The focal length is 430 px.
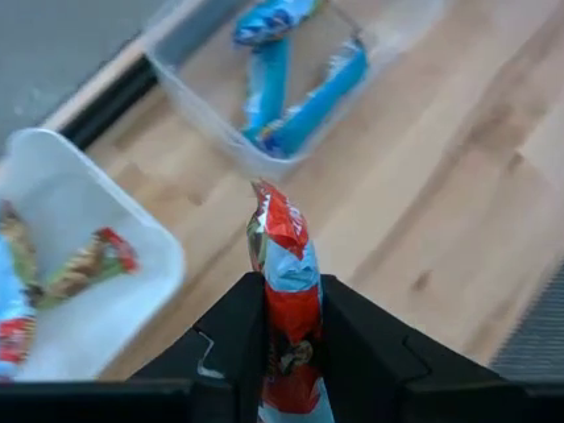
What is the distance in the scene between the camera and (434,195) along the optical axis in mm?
382

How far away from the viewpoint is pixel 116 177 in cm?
33.6

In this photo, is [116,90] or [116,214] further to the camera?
[116,90]

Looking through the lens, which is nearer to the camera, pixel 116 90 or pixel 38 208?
pixel 38 208

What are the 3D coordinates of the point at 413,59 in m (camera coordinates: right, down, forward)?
(0.120, -0.140, 0.404)

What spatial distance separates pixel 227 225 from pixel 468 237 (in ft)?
0.682

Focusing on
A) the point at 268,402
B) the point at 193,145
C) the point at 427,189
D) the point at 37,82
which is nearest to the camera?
the point at 268,402

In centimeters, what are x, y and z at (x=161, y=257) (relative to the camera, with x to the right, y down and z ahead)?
(-9.2, 3.5, 31.9)

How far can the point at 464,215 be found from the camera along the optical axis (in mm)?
383

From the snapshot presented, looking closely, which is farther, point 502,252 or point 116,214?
point 502,252

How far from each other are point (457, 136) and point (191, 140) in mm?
237

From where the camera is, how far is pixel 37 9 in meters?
1.183

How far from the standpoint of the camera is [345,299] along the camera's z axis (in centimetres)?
8.9

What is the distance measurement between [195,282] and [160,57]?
18.1 centimetres

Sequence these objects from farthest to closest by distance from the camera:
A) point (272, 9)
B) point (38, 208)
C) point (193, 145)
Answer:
point (193, 145) > point (272, 9) > point (38, 208)

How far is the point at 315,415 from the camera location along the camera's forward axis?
97mm

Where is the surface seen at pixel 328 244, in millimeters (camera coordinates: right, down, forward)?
(38, 27, 356)

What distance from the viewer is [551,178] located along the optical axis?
40.5 cm

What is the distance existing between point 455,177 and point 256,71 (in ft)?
0.645

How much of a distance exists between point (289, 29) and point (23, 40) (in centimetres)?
115.9

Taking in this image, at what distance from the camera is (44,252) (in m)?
0.299

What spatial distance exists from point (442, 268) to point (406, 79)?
17.2 centimetres

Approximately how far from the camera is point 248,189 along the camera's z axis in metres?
0.353
